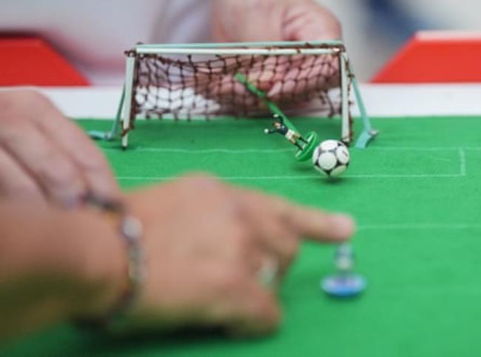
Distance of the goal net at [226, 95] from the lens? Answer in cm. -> 89.9cm
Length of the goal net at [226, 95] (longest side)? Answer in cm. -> 14.3cm
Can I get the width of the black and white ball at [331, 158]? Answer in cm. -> 2.0cm
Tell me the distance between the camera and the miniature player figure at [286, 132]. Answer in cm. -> 81.1cm
